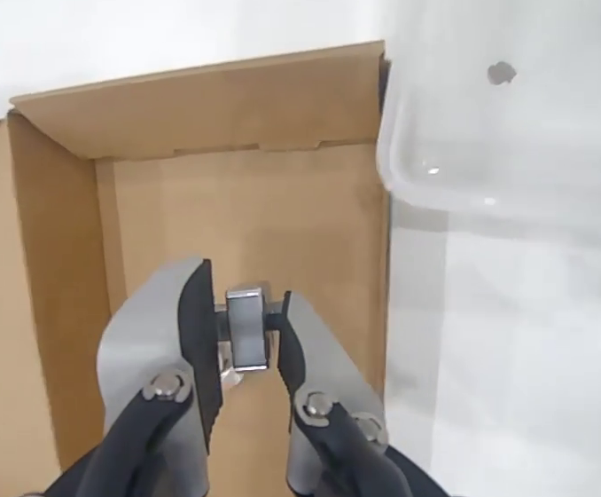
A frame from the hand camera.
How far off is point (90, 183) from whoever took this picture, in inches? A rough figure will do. 12 inches.
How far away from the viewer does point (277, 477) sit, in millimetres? 297 millimetres.
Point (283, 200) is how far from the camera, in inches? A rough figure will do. 11 inches.
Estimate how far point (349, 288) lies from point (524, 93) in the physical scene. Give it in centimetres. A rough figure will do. 14 centimetres.
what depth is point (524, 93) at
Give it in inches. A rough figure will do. 10 inches.
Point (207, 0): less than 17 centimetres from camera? No.
